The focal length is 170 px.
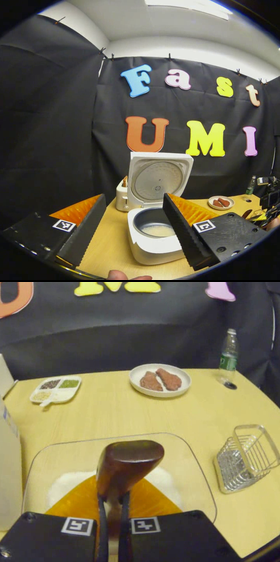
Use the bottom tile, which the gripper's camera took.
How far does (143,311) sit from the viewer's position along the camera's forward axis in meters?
0.53

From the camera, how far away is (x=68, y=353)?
0.59 meters

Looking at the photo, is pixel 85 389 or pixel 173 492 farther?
pixel 85 389

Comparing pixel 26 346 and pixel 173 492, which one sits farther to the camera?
pixel 26 346

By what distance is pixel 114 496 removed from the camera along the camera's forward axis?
98 mm

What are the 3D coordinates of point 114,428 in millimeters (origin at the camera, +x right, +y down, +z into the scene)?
(-56, 18, 367)

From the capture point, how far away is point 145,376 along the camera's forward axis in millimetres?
545

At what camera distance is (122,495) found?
0.325 ft

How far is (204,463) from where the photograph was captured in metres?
0.29

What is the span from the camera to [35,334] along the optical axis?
492mm

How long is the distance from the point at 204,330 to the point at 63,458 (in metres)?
0.79

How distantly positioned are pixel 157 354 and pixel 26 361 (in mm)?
589

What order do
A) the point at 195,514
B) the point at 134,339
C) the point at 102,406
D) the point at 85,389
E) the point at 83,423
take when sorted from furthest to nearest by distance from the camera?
the point at 134,339, the point at 85,389, the point at 102,406, the point at 83,423, the point at 195,514

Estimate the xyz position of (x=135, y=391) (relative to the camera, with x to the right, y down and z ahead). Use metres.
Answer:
(-0.012, -0.104, 0.492)

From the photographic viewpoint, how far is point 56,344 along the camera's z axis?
1.811ft

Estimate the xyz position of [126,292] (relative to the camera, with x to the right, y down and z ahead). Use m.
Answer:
(-0.023, -0.578, 0.465)

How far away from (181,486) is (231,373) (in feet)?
1.55

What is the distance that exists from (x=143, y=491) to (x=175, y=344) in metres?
0.71

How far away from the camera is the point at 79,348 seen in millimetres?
590

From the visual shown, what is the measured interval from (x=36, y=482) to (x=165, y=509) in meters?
0.25

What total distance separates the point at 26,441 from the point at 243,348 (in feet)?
3.47

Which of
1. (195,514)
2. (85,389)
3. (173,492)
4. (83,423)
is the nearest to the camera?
(195,514)

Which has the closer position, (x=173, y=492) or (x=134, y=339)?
(x=173, y=492)
